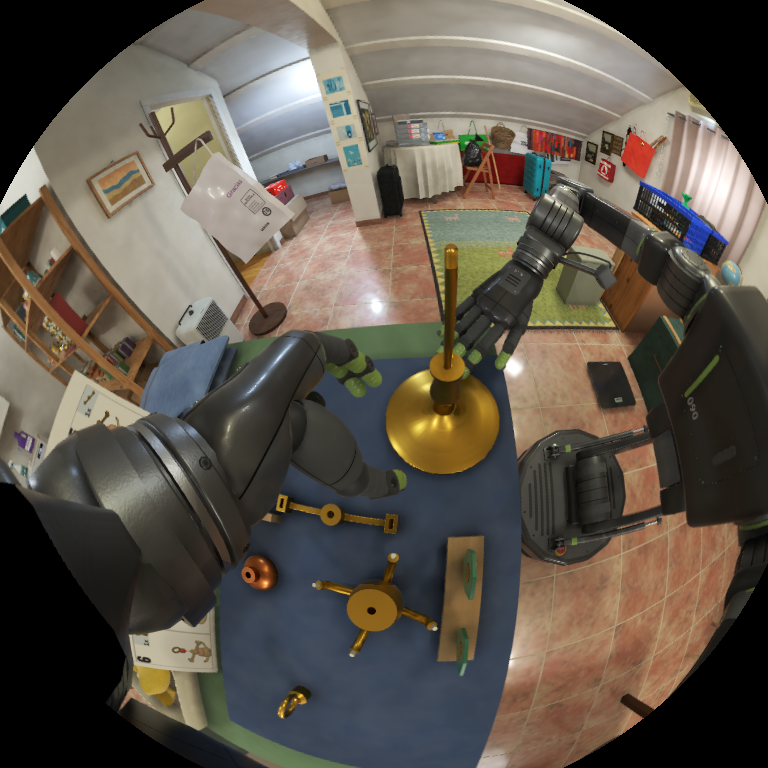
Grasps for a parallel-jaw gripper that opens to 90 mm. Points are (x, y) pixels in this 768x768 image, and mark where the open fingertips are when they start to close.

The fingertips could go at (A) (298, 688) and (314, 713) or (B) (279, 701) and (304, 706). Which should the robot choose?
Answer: B

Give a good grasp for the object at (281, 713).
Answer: [[282, 681], [301, 721]]

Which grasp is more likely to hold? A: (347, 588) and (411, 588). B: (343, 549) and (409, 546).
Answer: A

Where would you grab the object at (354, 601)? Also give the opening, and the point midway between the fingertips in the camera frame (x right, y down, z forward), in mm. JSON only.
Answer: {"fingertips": [[345, 586], [412, 586]], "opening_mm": 74, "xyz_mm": [-6, 219, 213]}

